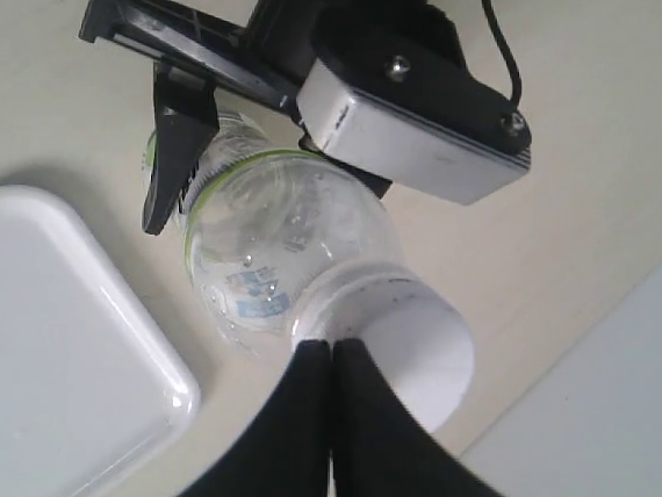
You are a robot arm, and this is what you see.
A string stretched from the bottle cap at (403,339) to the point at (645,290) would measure 60.6 cm.
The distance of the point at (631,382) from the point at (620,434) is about 5.4 cm.
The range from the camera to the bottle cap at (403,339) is 11.7 cm.
